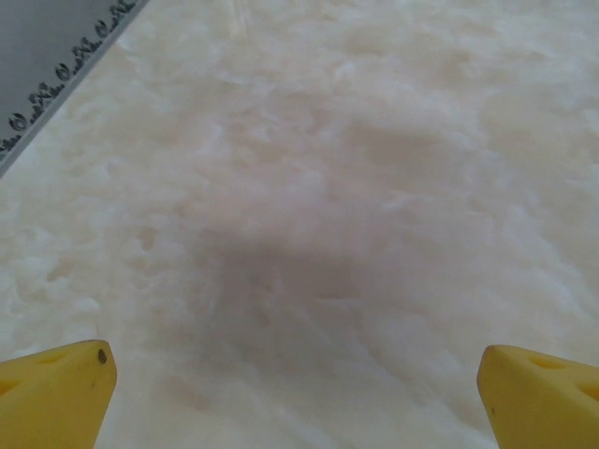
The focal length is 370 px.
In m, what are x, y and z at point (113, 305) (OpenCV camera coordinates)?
(-0.091, 0.039, 0.186)

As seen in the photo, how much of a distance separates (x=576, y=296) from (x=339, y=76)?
0.186 metres

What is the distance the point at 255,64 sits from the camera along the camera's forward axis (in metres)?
0.259

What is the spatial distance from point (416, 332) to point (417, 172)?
9.1 cm

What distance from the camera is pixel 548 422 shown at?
0.069 meters

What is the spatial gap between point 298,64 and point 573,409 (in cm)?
24.6

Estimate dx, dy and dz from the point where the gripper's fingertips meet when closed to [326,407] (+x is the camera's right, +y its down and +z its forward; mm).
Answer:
(13, 44, 65)

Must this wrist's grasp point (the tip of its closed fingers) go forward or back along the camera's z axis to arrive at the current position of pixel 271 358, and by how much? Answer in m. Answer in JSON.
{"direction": "forward", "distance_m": 0.076}

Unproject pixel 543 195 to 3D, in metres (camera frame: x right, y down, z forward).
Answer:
(0.136, -0.018, 0.199)

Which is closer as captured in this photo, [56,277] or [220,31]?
[56,277]

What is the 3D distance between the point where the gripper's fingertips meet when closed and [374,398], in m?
0.084

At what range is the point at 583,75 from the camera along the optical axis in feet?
0.769

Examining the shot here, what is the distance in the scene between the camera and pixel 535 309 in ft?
0.565

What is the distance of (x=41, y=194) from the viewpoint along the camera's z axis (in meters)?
0.220

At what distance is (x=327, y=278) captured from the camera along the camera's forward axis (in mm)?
185

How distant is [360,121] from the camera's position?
230mm

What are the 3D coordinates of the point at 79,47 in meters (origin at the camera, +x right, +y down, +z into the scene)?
(-0.174, -0.147, 0.296)

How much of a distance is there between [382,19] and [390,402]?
258 mm

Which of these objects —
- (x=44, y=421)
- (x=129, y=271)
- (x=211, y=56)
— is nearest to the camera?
(x=44, y=421)

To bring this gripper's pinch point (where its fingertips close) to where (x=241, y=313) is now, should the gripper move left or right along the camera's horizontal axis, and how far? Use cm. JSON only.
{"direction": "left", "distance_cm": 2.6}

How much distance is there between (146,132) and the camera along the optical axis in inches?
9.32

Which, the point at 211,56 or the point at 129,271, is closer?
the point at 129,271

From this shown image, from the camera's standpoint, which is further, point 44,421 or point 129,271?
point 129,271

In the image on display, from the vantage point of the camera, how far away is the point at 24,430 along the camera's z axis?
2.56 inches

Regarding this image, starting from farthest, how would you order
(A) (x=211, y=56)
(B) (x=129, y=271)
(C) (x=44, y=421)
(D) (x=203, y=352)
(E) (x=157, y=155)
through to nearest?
(A) (x=211, y=56) → (E) (x=157, y=155) → (B) (x=129, y=271) → (D) (x=203, y=352) → (C) (x=44, y=421)

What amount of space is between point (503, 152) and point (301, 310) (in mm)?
149

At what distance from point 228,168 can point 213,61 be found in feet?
0.318
